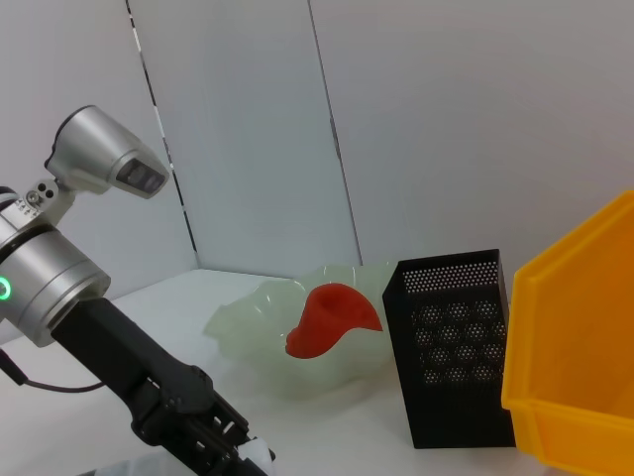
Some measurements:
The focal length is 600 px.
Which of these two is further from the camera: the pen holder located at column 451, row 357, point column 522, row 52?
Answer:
Point column 522, row 52
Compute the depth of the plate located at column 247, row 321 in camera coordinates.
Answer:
0.592 m
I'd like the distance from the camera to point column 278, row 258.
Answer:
0.854 m
